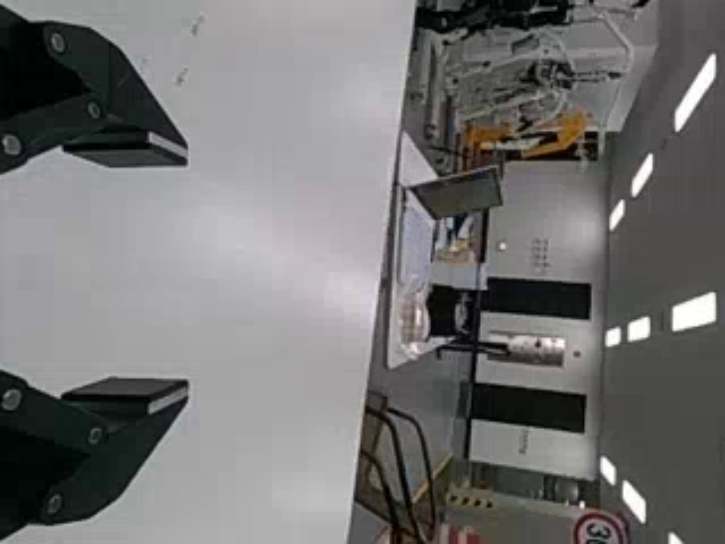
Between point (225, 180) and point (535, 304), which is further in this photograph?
point (535, 304)

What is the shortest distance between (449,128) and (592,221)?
15.533 feet

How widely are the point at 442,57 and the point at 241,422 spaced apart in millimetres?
5062

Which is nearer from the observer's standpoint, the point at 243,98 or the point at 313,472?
the point at 243,98

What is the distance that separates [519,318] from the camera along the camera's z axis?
9149 mm

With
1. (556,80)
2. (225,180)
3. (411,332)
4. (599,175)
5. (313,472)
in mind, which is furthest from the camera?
(599,175)

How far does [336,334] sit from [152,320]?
308mm

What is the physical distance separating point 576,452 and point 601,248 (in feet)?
12.488

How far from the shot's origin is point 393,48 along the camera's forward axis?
2.410ft

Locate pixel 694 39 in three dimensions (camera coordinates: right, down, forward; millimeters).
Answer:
(3720, -2611, 5207)

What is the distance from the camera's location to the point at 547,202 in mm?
8956

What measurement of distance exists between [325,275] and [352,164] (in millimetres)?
152

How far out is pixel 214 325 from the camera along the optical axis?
1.114 feet

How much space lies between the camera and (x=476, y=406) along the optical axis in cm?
949.8

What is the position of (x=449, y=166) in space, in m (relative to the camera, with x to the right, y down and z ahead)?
(0.984, -1.184, 5.464)

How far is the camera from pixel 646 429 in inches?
235.54

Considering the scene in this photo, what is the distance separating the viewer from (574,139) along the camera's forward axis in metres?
6.117

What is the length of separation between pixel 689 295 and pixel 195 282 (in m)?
5.706

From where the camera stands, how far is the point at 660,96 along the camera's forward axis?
6.353 metres

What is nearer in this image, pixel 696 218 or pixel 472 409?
pixel 696 218

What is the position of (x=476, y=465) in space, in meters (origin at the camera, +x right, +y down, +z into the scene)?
(2.248, 3.799, 9.495)

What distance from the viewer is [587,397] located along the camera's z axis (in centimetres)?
875.7

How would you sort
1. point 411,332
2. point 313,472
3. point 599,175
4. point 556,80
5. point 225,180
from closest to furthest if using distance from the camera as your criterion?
point 225,180
point 313,472
point 411,332
point 556,80
point 599,175
